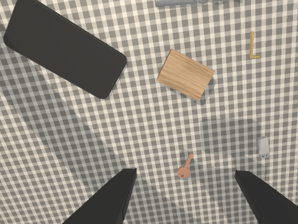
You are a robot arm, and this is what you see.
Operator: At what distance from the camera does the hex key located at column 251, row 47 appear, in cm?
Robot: 22.3 cm
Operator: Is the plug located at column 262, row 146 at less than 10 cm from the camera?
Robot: no
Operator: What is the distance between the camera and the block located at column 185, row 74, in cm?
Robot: 19.9 cm
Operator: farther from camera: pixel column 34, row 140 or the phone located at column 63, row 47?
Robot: pixel column 34, row 140
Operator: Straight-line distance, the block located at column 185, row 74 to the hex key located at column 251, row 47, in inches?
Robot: 4.4 in
